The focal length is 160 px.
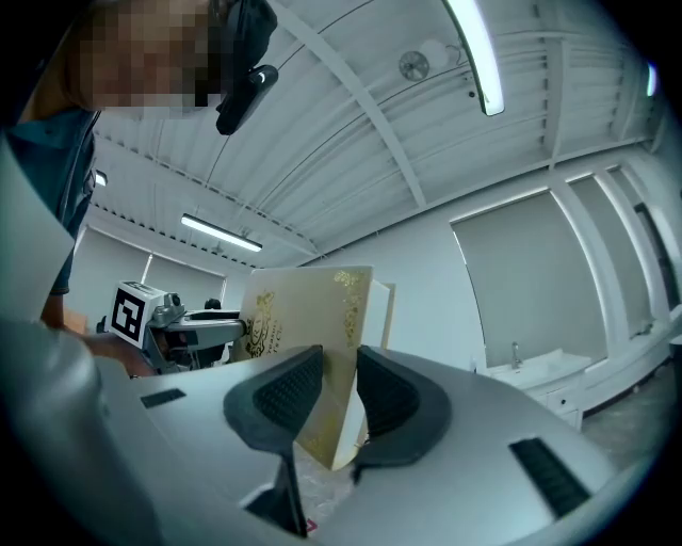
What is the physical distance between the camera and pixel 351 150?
4.495ft

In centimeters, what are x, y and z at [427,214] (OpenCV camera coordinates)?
(113.5, -71.4, 193.0)

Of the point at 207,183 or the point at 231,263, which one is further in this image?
the point at 231,263

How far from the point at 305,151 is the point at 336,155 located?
1.003ft

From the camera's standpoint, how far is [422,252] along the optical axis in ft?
6.03

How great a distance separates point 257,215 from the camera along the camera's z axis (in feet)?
6.80

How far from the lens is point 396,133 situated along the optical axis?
1.19 metres

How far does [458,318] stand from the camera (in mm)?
1368

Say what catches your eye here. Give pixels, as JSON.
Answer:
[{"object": "book", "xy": [309, 332]}]

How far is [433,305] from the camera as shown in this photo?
5.172 ft

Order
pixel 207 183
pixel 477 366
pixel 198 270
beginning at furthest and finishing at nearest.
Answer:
pixel 198 270, pixel 207 183, pixel 477 366

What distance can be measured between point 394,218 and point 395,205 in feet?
0.65

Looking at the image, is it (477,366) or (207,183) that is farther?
(207,183)

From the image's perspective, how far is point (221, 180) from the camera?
1.48m

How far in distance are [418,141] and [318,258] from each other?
96.19 inches

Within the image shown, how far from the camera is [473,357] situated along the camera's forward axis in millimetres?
1153

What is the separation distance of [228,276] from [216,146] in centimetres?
292.9

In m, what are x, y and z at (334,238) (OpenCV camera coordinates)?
(-0.137, -0.513, 2.683)
